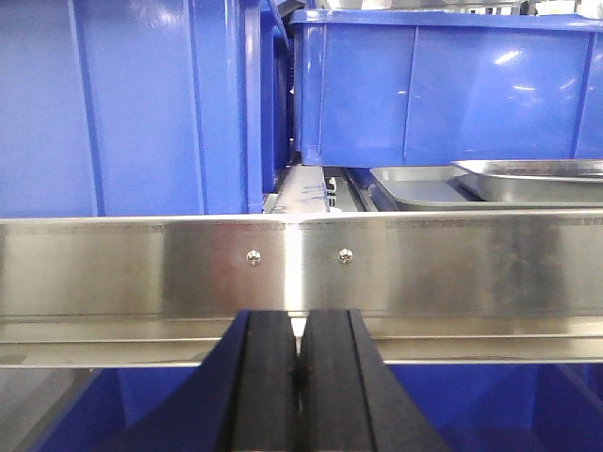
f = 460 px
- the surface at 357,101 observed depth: 53.6 cm.
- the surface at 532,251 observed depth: 28.2 cm.
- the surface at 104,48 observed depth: 30.1 cm.
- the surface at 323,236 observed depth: 28.4 cm.
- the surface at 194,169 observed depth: 32.0 cm.
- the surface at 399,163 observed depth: 55.0 cm.
